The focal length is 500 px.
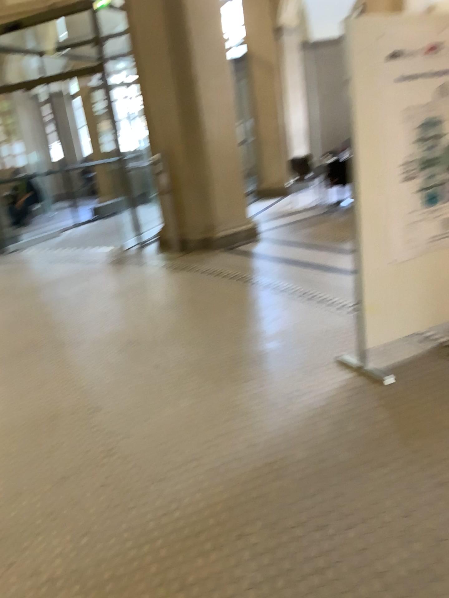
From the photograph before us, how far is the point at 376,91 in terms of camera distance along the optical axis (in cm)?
260

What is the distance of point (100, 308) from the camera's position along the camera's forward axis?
16.1 feet

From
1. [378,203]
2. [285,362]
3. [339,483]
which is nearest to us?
[339,483]

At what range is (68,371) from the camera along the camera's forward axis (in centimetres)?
362

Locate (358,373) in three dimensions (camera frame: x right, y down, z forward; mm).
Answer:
(803, 465, 3014)

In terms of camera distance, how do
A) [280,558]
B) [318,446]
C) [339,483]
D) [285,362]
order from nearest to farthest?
[280,558], [339,483], [318,446], [285,362]

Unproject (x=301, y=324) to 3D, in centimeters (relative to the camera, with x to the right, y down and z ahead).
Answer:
(59, 21, 385)

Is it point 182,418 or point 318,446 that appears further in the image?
point 182,418

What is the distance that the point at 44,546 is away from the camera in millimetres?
2029

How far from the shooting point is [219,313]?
14.3 feet

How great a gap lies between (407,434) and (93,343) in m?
2.59

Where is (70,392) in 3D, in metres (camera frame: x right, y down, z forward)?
(-1.03, 0.63, 3.29)

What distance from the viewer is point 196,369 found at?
3367mm

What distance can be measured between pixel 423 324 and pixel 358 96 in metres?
1.49

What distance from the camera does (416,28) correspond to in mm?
2596

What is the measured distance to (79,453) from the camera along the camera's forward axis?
103 inches

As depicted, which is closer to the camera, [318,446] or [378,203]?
[318,446]

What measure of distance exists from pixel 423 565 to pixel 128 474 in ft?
4.37

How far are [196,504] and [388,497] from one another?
80 centimetres

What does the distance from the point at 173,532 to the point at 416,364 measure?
1801 millimetres

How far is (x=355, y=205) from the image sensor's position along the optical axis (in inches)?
108

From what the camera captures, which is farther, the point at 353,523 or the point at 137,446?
the point at 137,446

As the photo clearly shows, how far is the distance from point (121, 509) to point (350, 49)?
2.46m
